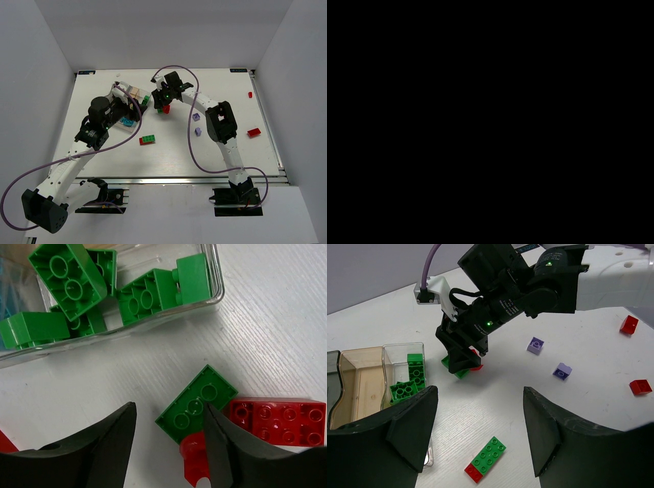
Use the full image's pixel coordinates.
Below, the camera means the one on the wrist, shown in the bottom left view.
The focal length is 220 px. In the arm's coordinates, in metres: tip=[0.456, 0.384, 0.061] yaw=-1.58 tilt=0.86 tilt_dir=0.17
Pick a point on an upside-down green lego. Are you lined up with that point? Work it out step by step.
Upside-down green lego: at (195, 402)
Going straight down, the gripper lands at: (178, 401)
Offset right in the picture ~ 0.014 m
Offset up in the picture ~ 0.000 m
Picture right, in the arm's axes = (cos(yaw), sin(yaw)) = (cos(-1.58), sin(-1.58)) = (-0.009, -1.000)
Picture up, in the arm's axes = (-sin(yaw), cos(yaw)) = (1.000, -0.009)
Move = offset right * picture right + offset up * picture up = 0.014 * (-0.009, -1.000) + 0.000 * (1.000, -0.009) = (0.000, -0.014) m
Goal = tip + move = (0.456, 0.384) + (0.000, -0.014) = (0.456, 0.370) m
Length of the move = sqrt(0.000**2 + (-0.014)**2) = 0.014 m
Lined up (within 0.02 m)? 0.014 < 0.02, so yes
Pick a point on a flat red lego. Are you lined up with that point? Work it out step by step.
Flat red lego: at (278, 422)
Going straight down, the gripper lands at: (178, 401)
Offset right in the picture ~ 0.073 m
Offset up in the picture ~ -0.010 m
Picture right, in the arm's axes = (cos(yaw), sin(yaw)) = (cos(-1.58), sin(-1.58)) = (-0.009, -1.000)
Picture up, in the arm's axes = (-sin(yaw), cos(yaw)) = (1.000, -0.009)
Move = offset right * picture right + offset up * picture up = 0.073 * (-0.009, -1.000) + (-0.010) * (1.000, -0.009) = (-0.011, -0.073) m
Goal = tip + move = (0.456, 0.384) + (-0.011, -0.073) = (0.445, 0.311) m
Length of the move = sqrt((-0.011)**2 + (-0.073)**2) = 0.074 m
Lined up (within 0.02 m)? 0.074 >= 0.02, so no
